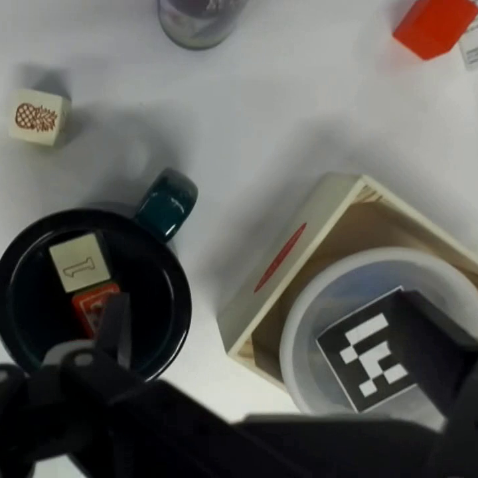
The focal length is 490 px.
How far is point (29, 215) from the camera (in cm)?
33.3
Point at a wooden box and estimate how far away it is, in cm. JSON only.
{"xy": [273, 292], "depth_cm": 28.0}
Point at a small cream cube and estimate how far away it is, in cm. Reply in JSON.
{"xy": [38, 118], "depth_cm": 29.1}
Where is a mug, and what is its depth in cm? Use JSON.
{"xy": [174, 292], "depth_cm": 26.0}
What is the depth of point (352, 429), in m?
0.09
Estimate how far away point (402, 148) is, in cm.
32.9
